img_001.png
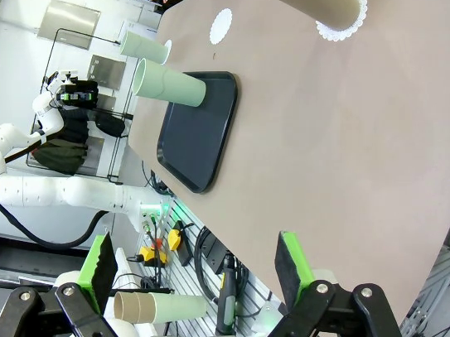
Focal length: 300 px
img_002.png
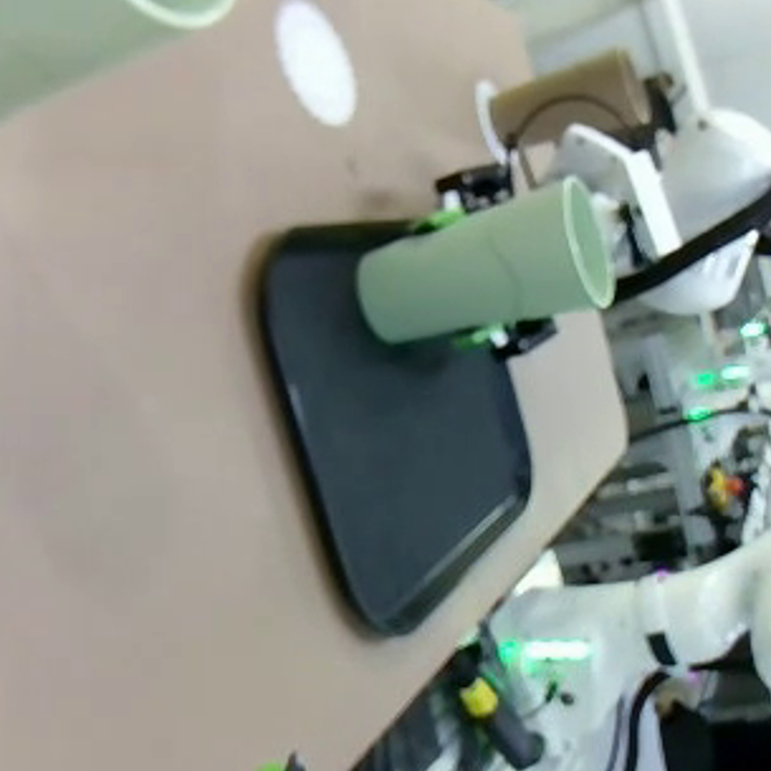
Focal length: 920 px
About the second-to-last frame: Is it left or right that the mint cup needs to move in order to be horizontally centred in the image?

right

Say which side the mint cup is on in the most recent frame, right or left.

right

